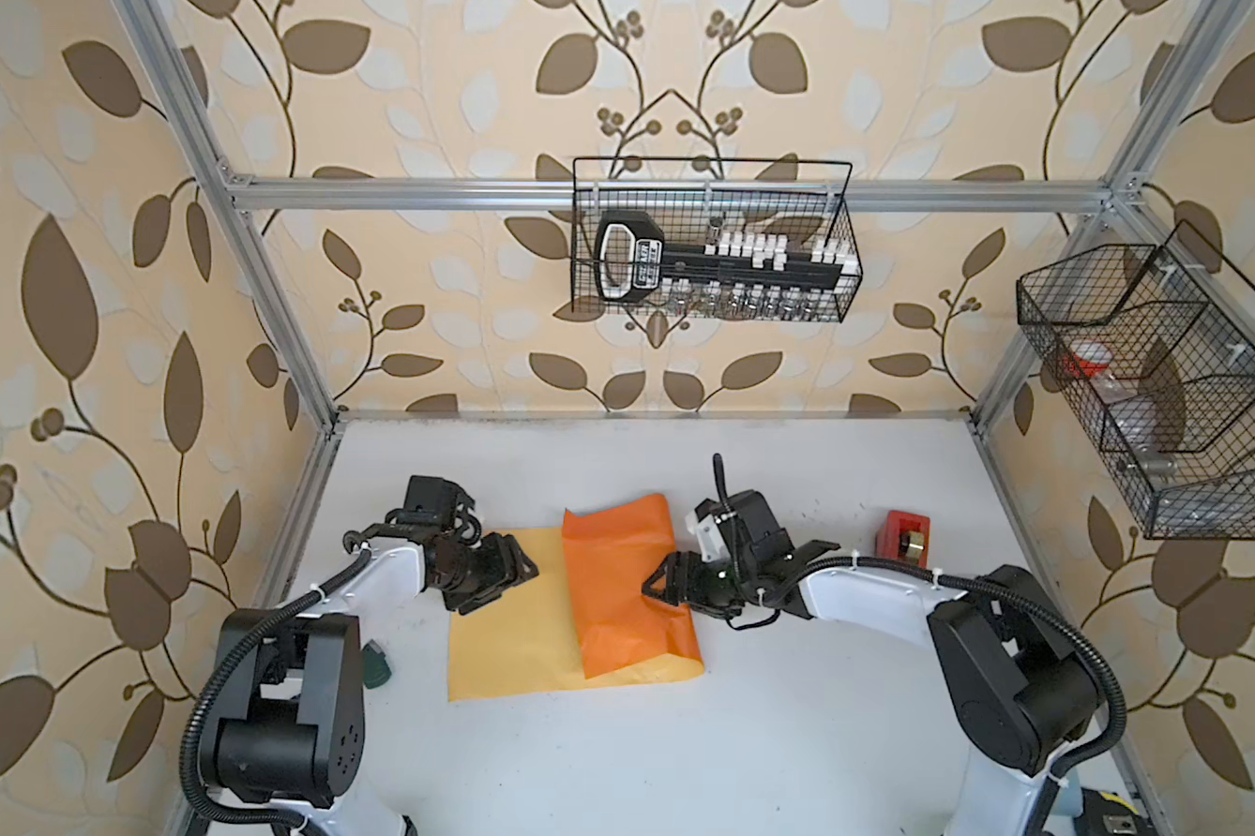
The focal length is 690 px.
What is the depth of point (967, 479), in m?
1.15
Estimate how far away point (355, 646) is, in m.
0.51
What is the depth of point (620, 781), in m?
0.83
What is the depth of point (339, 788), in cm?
48.5
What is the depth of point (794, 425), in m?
1.22
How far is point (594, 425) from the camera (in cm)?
122.0
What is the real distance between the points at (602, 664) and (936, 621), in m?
0.45
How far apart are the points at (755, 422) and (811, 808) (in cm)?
63.7
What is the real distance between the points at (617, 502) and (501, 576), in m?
0.27
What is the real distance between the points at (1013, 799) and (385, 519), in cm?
64.4
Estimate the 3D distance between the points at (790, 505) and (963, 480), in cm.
30.5
